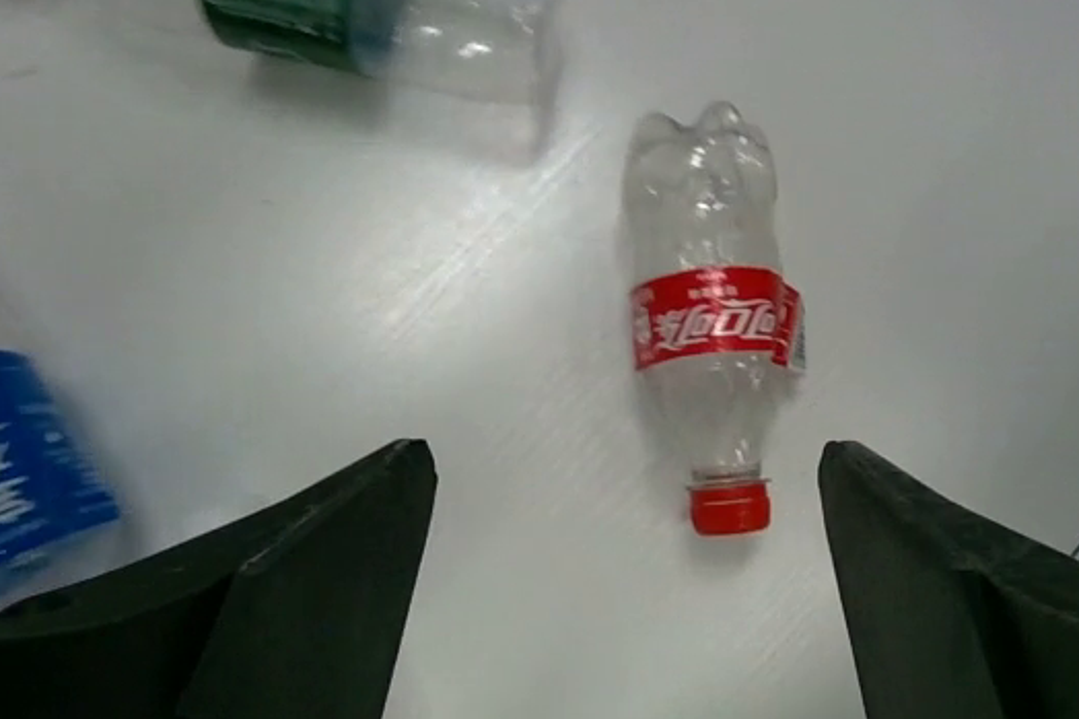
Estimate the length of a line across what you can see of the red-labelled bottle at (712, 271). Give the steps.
True size ≈ 15.8 cm
Edge pixels: (702, 115), (731, 534)
Apparent size = √((731 - 702)² + (534 - 115)²) = 420 px
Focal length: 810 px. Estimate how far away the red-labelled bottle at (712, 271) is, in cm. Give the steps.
Depth = focal length · true size / apparent size = 810 · 15.8 / 420 = 30.5 cm
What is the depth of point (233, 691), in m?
0.081
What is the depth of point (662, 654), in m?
0.319
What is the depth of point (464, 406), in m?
0.322
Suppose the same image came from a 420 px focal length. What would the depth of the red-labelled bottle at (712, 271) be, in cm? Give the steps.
Depth = focal length · true size / apparent size = 420 · 15.8 / 420 = 15.8 cm
